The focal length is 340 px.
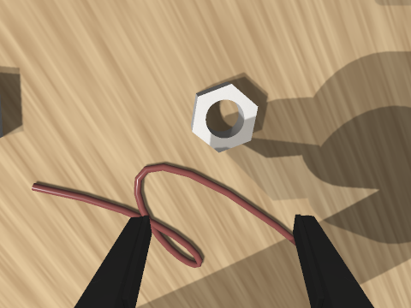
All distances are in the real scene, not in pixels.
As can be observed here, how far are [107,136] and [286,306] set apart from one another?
200mm

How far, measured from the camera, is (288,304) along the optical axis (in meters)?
0.284

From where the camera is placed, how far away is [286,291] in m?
0.280

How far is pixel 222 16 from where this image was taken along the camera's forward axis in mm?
217

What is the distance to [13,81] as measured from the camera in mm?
218

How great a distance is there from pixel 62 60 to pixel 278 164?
0.526 feet

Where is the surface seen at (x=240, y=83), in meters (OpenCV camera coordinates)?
(0.024, -0.047, 0.230)

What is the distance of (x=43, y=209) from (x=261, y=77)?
0.176 metres

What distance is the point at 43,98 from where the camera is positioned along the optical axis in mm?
222

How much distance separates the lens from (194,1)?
21.3 cm

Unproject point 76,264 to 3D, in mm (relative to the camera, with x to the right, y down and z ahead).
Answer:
(-95, 82, 257)

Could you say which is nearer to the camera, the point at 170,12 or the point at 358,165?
the point at 170,12

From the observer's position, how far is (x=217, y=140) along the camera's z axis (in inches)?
8.59

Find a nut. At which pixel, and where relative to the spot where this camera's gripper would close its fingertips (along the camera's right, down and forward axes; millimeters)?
(237, 130), offset (14, -46, 73)

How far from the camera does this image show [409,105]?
24.4 centimetres

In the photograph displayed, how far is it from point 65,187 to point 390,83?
23.9 cm
